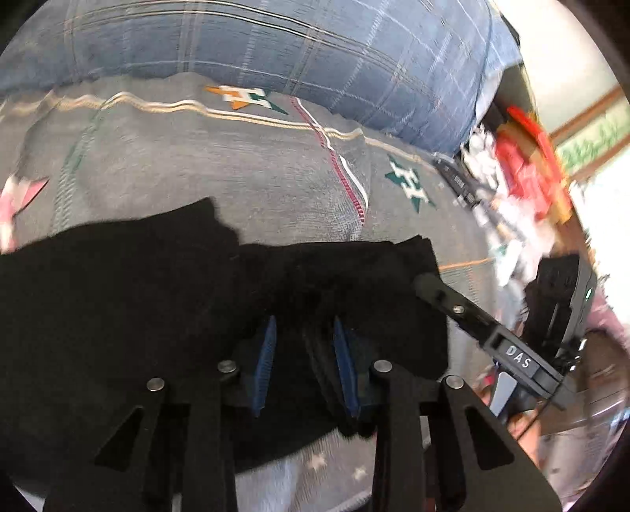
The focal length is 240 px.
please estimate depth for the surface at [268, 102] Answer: Somewhere near 0.242 m.
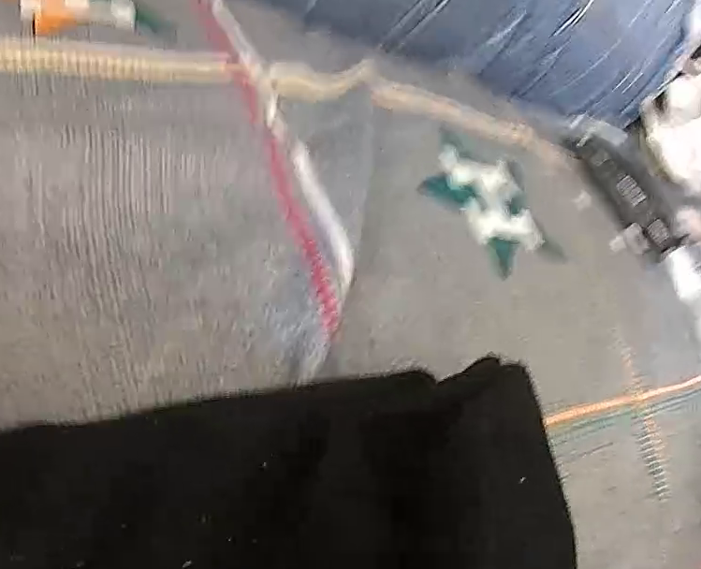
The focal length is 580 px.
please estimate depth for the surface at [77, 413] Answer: Somewhere near 0.131 m.
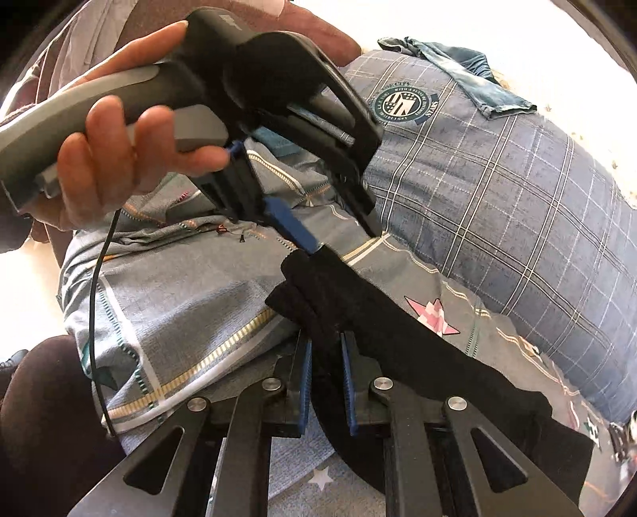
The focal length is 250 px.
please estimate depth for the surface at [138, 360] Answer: Somewhere near 0.125 m.
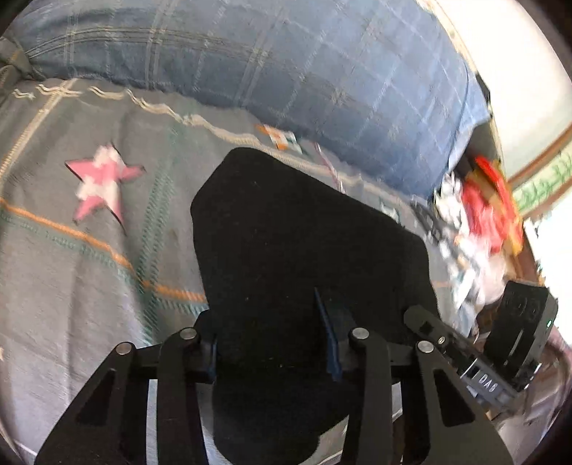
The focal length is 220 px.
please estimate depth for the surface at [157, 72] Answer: Somewhere near 0.226 m.
